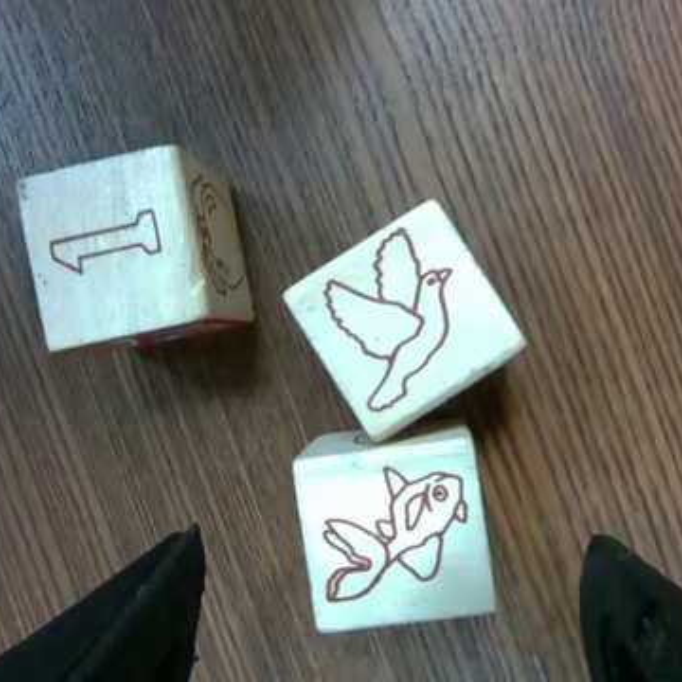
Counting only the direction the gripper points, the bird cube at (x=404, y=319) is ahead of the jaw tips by 1.9 centimeters.
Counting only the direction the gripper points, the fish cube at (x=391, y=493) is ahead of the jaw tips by 0.7 centimeters.
